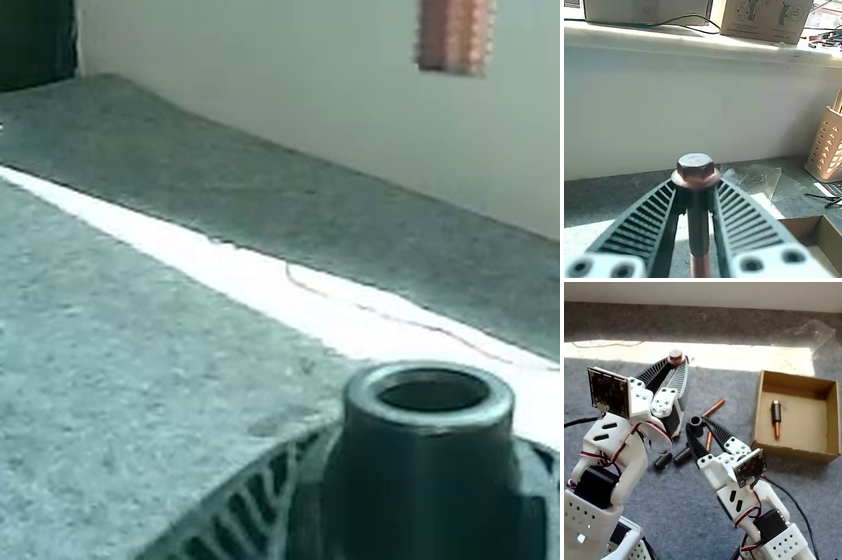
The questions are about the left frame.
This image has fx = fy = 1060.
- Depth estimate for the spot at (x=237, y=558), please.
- Around 104 millimeters.
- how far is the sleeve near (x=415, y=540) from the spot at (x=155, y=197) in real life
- Estimated: 500 millimeters.
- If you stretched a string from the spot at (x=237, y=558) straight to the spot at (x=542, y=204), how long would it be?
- Just about 477 millimeters.
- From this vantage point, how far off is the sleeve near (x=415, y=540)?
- Depth: 115 millimeters.
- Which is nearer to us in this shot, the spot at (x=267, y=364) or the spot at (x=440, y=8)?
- The spot at (x=440, y=8) is closest.
